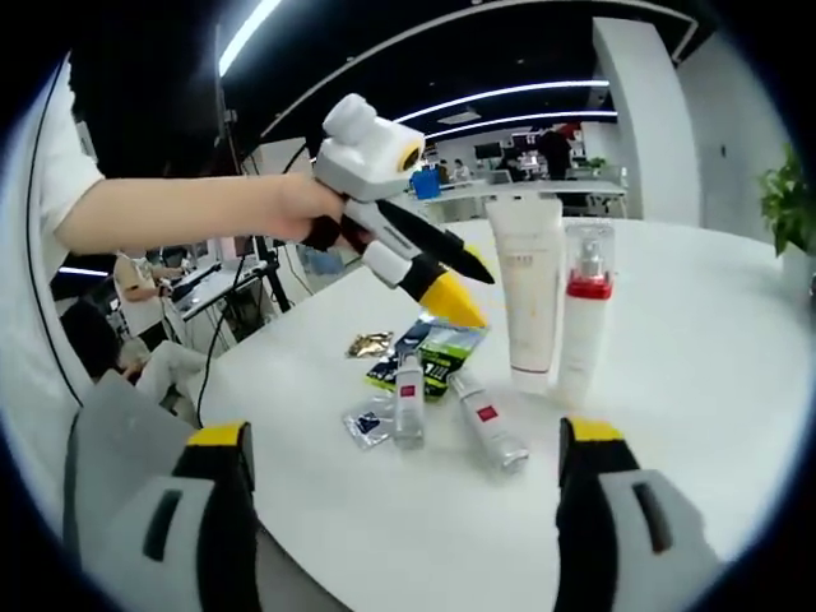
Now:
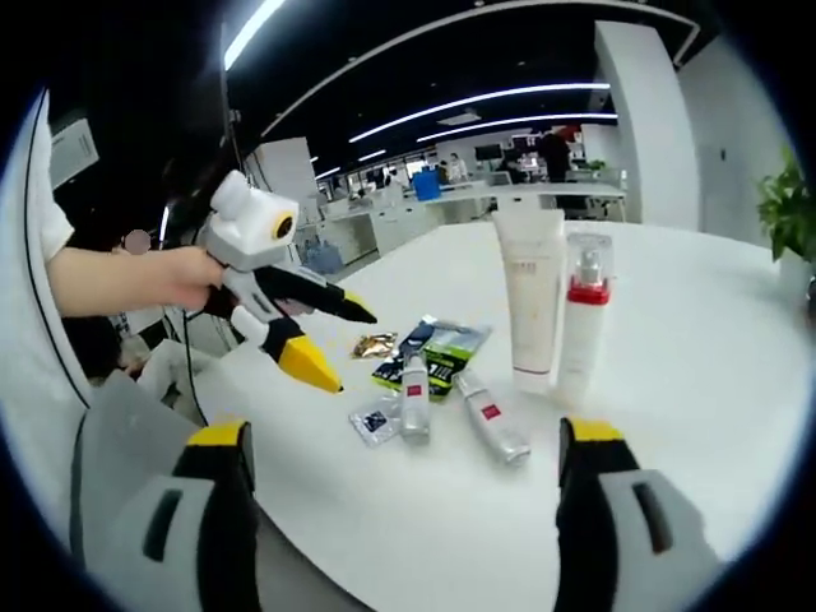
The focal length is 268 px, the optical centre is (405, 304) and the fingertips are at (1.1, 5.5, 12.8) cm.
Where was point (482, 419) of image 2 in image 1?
[478, 422]
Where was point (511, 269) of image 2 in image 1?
[507, 263]
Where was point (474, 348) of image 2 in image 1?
[472, 347]
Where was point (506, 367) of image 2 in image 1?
[504, 367]
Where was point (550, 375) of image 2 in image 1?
[549, 374]
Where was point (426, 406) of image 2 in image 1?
[420, 407]
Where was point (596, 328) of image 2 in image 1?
[597, 324]
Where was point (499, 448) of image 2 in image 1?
[495, 452]
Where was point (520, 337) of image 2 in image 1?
[519, 333]
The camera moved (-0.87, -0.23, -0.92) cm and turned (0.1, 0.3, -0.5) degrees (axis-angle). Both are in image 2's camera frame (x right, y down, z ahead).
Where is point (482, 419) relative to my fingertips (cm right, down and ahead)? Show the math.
In image 1: (478, 422)
Lens distortion: small
With the camera's turn undone = (478, 422) rotated by (-0.1, -0.3, 0.5) degrees = (476, 423)
Parallax in x = 476 − 482 = -6 px, too small to triangulate
Depth by eye ≈ 21.0 cm
Right of the camera ≈ 6.7 cm
Down from the camera ≈ 10.0 cm
From the fingertips = (right, down, depth) − fingertips = (6.7, 10.0, 21.0) − (1.1, 5.5, 12.8) = (5.6, 4.5, 8.2) cm
Would the fingertips close on that exact spot? no
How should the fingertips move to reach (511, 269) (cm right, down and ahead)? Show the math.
In image 1: (507, 263)
Lens distortion: small
With the camera's turn undone = (507, 263) rotated by (-0.1, -0.3, 0.5) degrees = (506, 264)
Parallax in x = 506 − 511 = -5 px, too small to triangulate
Depth by eye ≈ 21.0 cm
Right of the camera ≈ 8.9 cm
Down from the camera ≈ -2.9 cm
From the fingertips = (right, down, depth) − fingertips = (8.9, -2.9, 21.0) − (1.1, 5.5, 12.8) = (7.8, -8.4, 8.2) cm
Would the fingertips close on that exact spot? no
